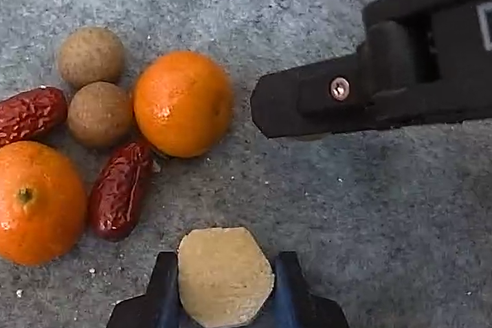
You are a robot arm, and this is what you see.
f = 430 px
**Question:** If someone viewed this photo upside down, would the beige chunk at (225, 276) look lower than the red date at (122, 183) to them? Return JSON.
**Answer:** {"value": "no"}

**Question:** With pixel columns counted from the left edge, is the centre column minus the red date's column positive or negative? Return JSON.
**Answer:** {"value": "positive"}

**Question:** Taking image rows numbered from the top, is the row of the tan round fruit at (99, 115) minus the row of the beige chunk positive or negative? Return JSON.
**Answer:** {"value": "negative"}

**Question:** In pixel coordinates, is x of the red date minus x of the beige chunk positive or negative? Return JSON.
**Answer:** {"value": "negative"}

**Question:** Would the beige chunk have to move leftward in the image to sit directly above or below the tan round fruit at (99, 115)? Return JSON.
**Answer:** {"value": "yes"}

